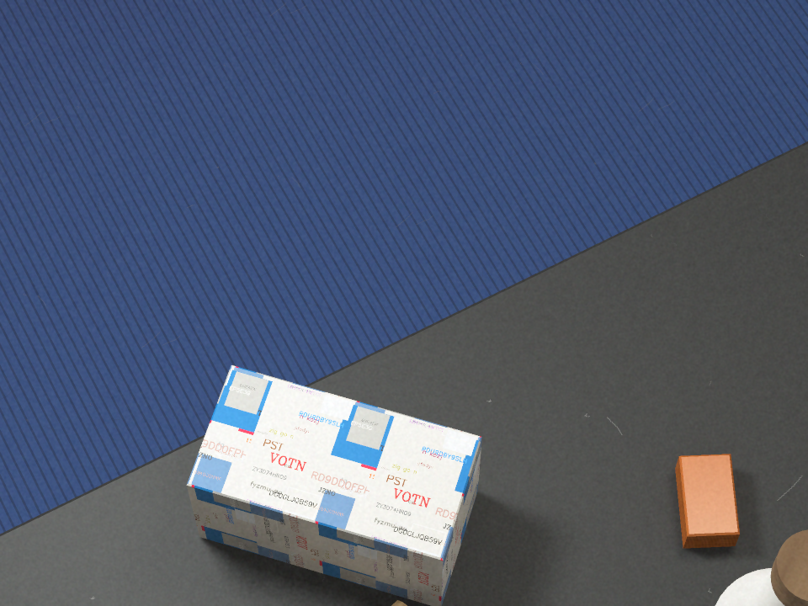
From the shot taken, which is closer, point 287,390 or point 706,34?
point 287,390

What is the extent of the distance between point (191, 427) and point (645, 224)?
866mm

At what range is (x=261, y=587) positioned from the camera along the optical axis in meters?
1.130

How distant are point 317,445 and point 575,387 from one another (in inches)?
6.40

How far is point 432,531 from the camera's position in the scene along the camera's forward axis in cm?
106.2

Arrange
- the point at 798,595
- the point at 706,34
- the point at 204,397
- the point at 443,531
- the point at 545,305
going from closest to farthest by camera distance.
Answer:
the point at 798,595 → the point at 443,531 → the point at 545,305 → the point at 204,397 → the point at 706,34

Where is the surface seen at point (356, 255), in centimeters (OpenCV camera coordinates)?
(-4.4, -4.4, 207.8)

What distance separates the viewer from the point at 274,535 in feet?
3.611

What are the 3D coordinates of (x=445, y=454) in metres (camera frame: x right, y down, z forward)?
(0.020, 0.072, 1.078)

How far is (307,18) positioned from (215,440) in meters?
1.156

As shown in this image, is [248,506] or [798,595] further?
[248,506]

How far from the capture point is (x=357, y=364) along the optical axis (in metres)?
1.181

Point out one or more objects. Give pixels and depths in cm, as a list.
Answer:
- box (335,486): 107.2 cm

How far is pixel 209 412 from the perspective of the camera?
201.3cm

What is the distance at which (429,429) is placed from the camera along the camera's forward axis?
3.555ft

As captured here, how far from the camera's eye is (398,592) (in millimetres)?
1122

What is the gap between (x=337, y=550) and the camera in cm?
109.2

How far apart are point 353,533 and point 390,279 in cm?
101.4
